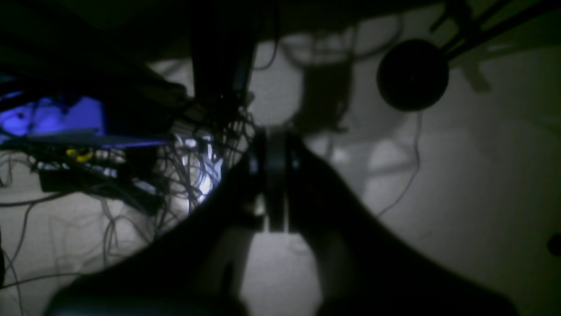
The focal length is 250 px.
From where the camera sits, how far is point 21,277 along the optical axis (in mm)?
664

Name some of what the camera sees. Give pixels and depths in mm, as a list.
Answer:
- round black disc (413, 75): 613 mm

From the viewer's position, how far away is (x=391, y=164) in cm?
66.0

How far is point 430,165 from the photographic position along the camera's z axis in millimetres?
659

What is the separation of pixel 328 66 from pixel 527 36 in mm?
500

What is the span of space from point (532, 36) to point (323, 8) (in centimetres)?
52.8

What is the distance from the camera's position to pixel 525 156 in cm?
64.1

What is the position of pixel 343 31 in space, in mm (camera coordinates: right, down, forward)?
(160, -322, 630)

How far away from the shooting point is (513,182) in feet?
2.131

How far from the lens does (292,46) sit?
0.628 m

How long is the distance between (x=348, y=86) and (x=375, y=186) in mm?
273

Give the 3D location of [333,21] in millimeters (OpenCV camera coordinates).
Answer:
(134, -344, 629)

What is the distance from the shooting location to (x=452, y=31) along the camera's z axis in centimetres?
60.9

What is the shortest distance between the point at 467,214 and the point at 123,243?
0.939 metres

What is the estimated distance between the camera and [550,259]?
26.30 inches
